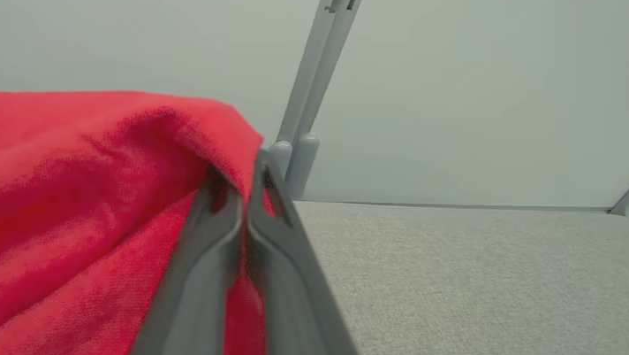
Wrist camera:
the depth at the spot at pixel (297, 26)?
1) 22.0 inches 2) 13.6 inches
1
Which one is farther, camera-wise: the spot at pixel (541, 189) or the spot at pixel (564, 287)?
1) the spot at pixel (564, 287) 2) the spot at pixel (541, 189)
2
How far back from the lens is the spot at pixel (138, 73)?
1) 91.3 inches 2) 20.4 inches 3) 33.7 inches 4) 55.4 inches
2
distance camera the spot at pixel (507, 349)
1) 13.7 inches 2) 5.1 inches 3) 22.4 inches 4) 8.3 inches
1
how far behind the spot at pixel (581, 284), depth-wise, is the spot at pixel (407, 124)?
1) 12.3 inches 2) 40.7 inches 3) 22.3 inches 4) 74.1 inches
1
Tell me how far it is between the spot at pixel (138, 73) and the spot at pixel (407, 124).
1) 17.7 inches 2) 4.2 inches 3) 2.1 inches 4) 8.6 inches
1
